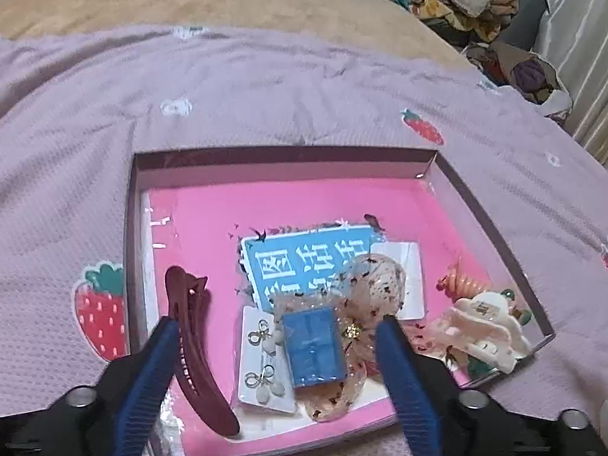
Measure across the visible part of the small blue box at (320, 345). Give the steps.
Real size ≈ 2.9 cm
Opposite edges: (286, 352), (339, 342)
Apparent size = sqrt((339 - 286)^2 + (352 - 342)^2) = 54 px
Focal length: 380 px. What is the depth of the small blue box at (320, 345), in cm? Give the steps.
Distance from the camera = focal length * real size / apparent size = 380 * 2.9 / 54 = 20.4 cm
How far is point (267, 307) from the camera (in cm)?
24.8
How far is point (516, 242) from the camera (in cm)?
34.5
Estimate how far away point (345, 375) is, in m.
0.211
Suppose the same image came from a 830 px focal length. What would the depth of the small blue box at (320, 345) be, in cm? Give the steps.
Distance from the camera = focal length * real size / apparent size = 830 * 2.9 / 54 = 44.6 cm
